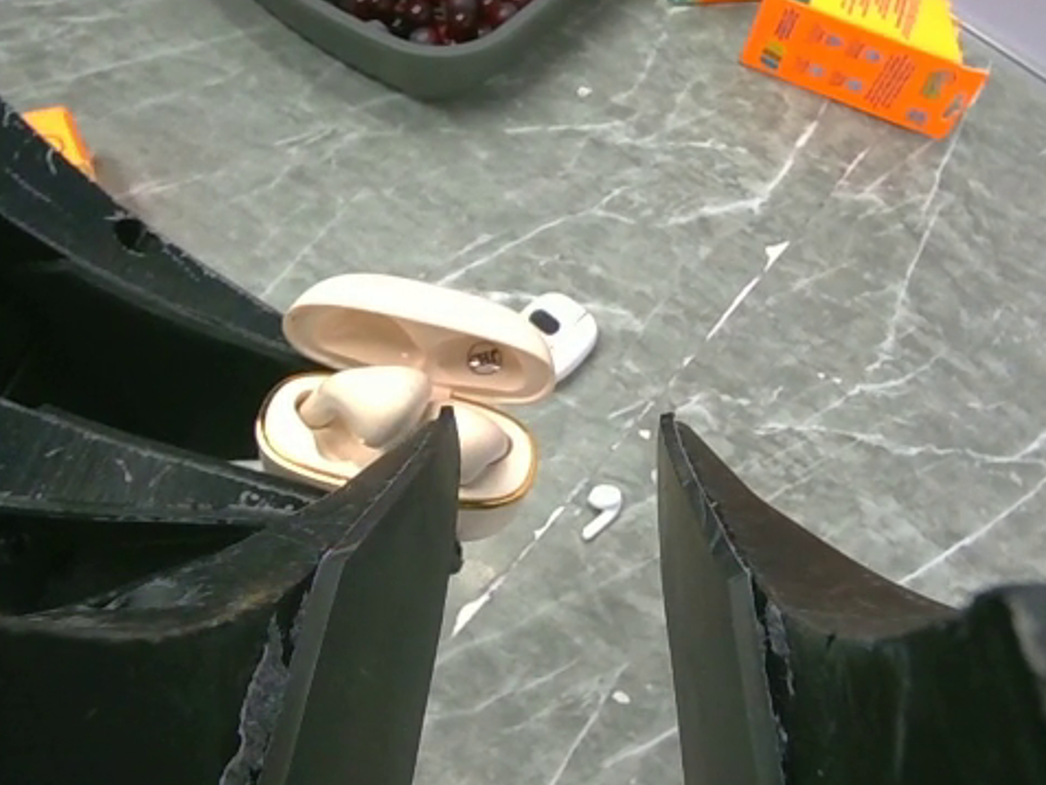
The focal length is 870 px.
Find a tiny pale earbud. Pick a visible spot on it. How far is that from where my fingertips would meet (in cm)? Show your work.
Where the fingertips would meet: pixel (552, 442), depth ≈ 14.9 cm
Tiny pale earbud: pixel (376, 404), depth ≈ 15.5 cm
Forward = object depth − fingertip depth = 15.5 − 14.9 = 0.6 cm
Right of the fingertips ≈ -3.2 cm
Down from the fingertips ≈ -0.6 cm
Distance = √(forward² + right² + down²) = √(0.6² + (-3.2)² + (-0.6)²) = 3.3 cm
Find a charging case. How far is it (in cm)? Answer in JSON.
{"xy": [487, 360], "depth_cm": 17.4}
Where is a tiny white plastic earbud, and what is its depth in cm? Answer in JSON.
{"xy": [604, 498], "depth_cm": 47.0}
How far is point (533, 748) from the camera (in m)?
0.414
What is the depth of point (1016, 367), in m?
0.559
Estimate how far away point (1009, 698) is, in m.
0.033
